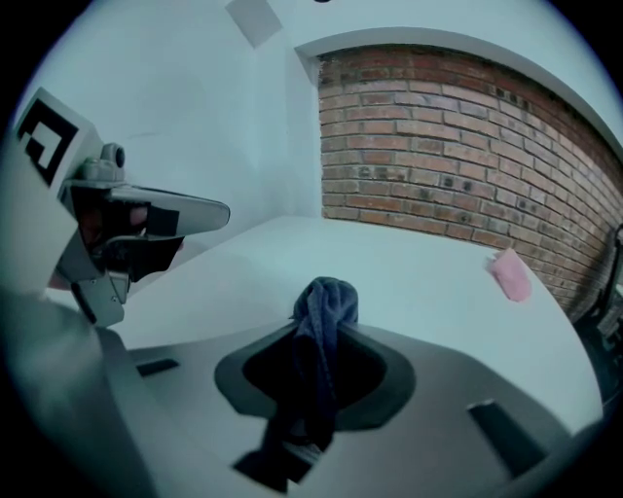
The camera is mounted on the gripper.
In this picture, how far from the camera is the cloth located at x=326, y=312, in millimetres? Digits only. 101
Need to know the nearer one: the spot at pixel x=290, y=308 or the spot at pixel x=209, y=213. spot at pixel x=209, y=213
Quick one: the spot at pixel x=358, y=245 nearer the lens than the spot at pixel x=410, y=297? no
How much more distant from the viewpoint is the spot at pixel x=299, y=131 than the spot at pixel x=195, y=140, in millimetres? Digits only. 157
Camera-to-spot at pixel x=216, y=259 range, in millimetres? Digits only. 282
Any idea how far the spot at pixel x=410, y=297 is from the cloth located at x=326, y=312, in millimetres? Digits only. 144
